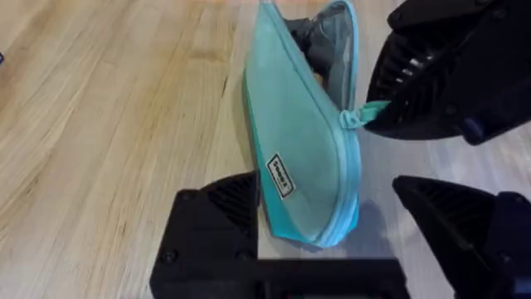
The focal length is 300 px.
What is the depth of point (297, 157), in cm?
22.4
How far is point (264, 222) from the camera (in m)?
0.262
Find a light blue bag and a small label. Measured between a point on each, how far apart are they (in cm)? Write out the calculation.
Light blue bag: pixel (304, 120), depth: about 21.8 cm
Small label: pixel (283, 181), depth: about 23.8 cm
Offset across the image: about 4.8 cm
Depth offset = 23.8 - 21.8 = 2.0 cm
Straight-line distance = sqrt(offset across the image^2 + depth offset^2) = sqrt(4.8^2 + 2.0^2) = 5.2 cm
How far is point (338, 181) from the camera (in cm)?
19.6
